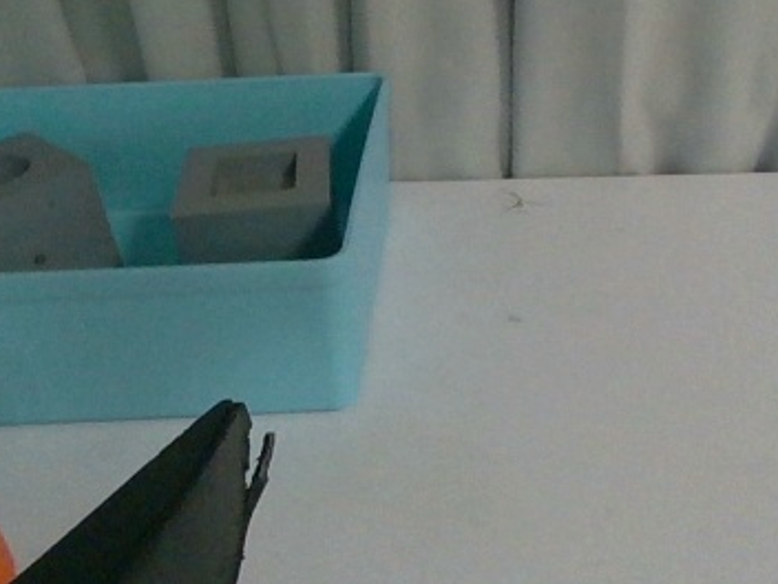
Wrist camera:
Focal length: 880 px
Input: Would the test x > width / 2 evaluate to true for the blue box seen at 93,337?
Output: no
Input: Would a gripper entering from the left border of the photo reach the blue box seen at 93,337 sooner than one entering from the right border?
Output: yes
